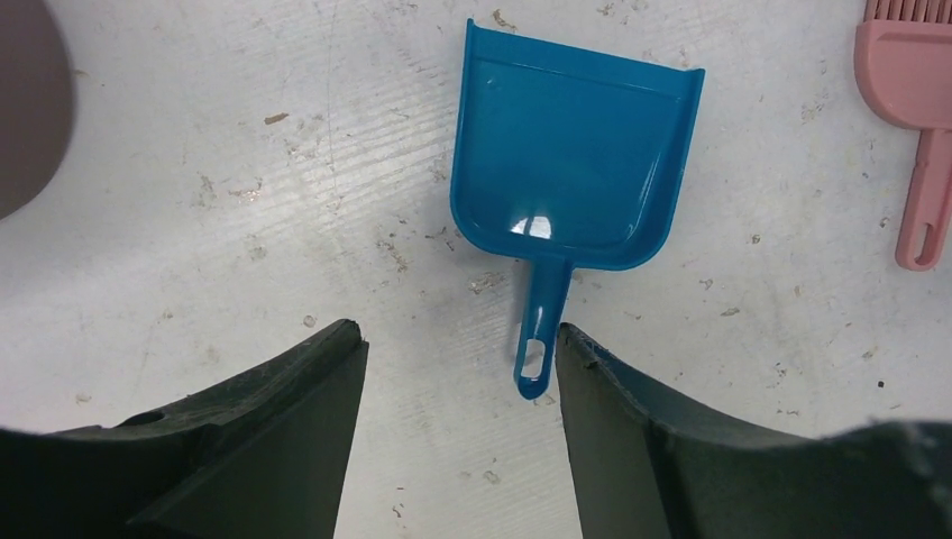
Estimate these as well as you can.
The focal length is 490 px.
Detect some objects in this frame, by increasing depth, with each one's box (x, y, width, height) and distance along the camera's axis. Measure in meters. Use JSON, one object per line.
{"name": "pink plastic brush", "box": [854, 0, 98, 271], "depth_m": 0.261}
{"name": "blue plastic dustpan", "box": [450, 20, 254, 379], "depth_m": 0.264}

